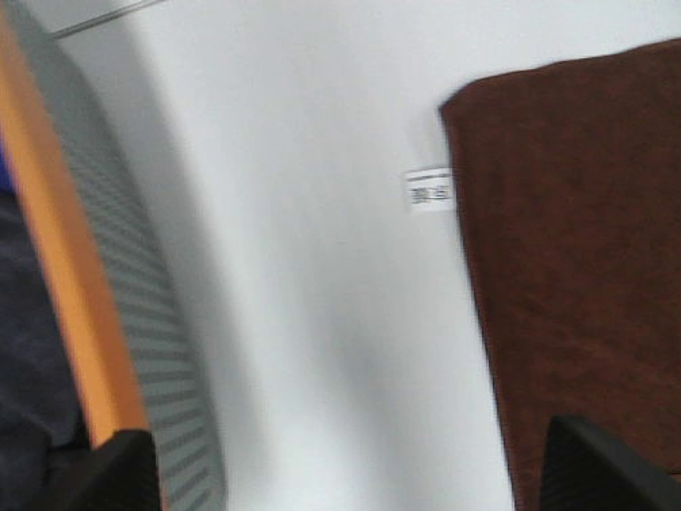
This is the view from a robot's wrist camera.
How much left-right adjustment before the fingers are lined up with the brown towel at x=619, y=176? Tell me briefly. -> 0.176 m right, roughly.
If we only count the gripper's forward direction, how far is the brown towel at x=619, y=176 from the fingertips? Tell me briefly. -> About 0.314 m, forward only.
